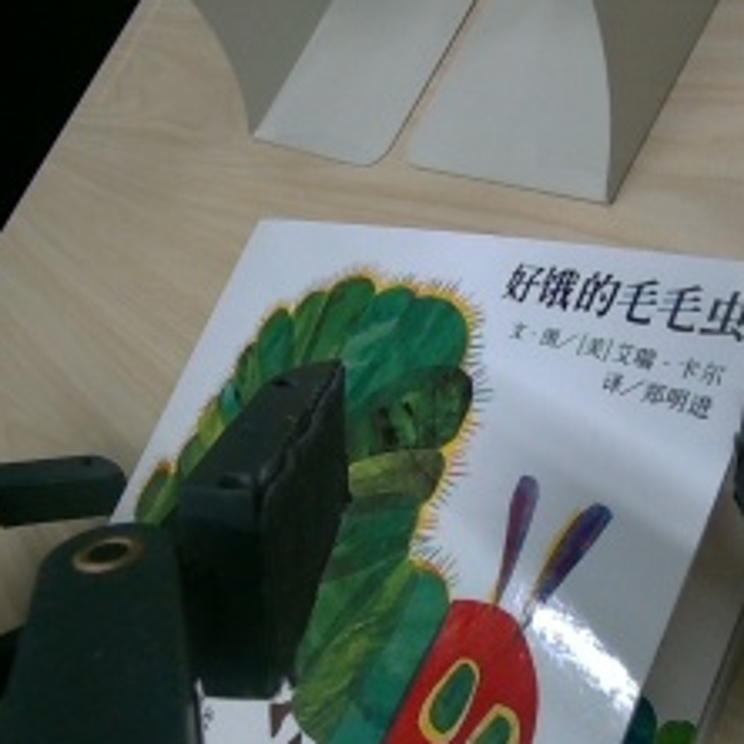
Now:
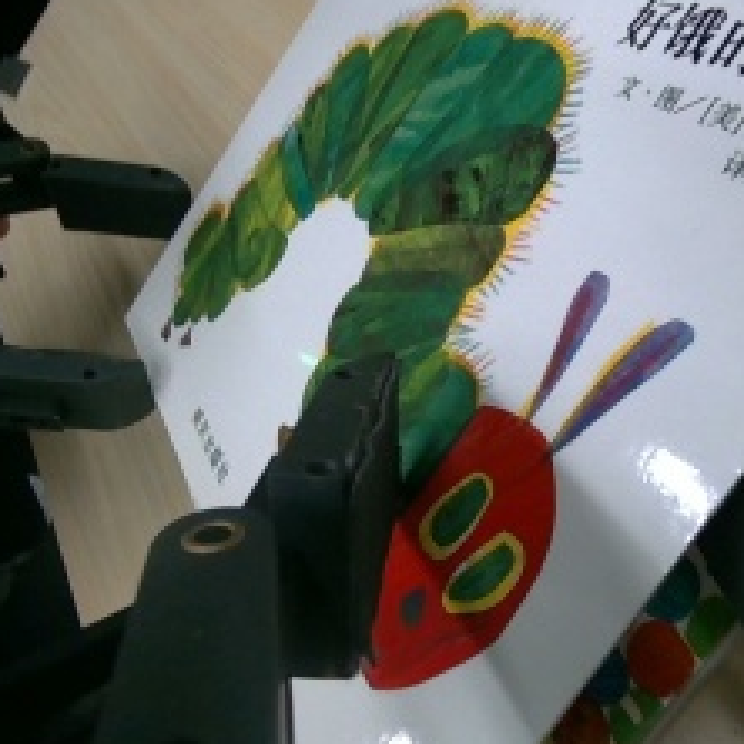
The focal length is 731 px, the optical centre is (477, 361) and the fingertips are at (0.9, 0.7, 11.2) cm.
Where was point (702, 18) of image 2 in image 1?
[561, 277]
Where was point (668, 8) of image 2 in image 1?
[534, 270]
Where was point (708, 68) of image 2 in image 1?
[574, 313]
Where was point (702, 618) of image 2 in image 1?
out of view
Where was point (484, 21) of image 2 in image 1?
[388, 285]
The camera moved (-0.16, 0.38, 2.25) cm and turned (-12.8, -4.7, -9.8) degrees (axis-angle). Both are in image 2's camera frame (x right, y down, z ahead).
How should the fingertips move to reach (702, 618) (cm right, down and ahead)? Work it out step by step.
Match in image 1: out of view, so can't triangulate
Depth by eye ≈ 9.1 cm
Right of the camera = (x − centre x) × depth ÷ focal length = (702 − 477) × 9.1 ÷ 731 = 2.8 cm
Down from the camera = (y − centre y) × depth ÷ focal length = (618 − 361) × 9.1 ÷ 731 = 3.2 cm
Offset = (right, down, depth) − fingertips = (2.8, 3.2, 9.1) − (0.9, 0.7, 11.2) = (1.9, 2.5, -2.1) cm
Would closing now pinch that exact spot? maybe
